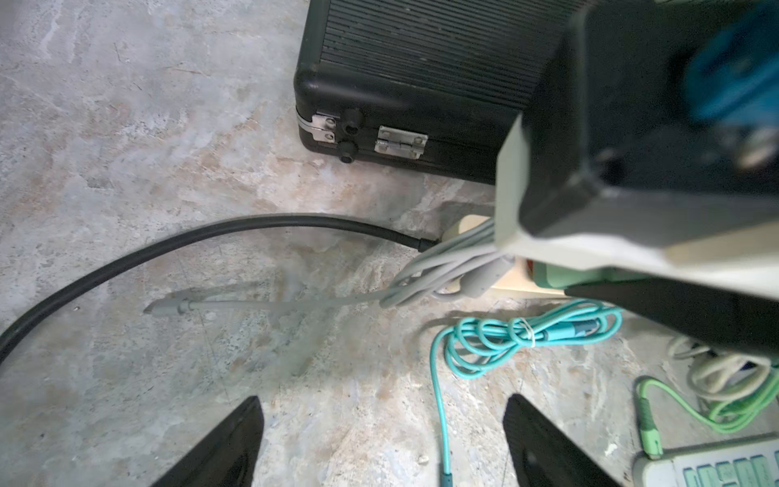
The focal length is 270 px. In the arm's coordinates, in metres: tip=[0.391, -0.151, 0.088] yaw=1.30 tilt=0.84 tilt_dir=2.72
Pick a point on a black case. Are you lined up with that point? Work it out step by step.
Black case: at (434, 68)
Where the gripper would land if lowered vertically: (363, 383)
Error right in the picture ≈ 0.034 m
Error up in the picture ≈ 0.173 m
Picture right, in the arm's axes = (cos(yaw), sin(yaw)) = (cos(1.30), sin(1.30)) = (0.267, 0.964)
Picture up, in the arm's axes = (-sin(yaw), cos(yaw)) = (-0.964, 0.267)
Move = error right · picture right + error up · picture up = 0.034 · (0.267, 0.964) + 0.173 · (-0.964, 0.267) = (-0.158, 0.079) m
Goal = tip + move = (0.391, -0.151) + (-0.158, 0.079) = (0.233, -0.072) m
Length of the move = √((-0.158)² + 0.079²) = 0.177 m
Lined up (within 0.02 m)? 0.177 ≥ 0.02, so no
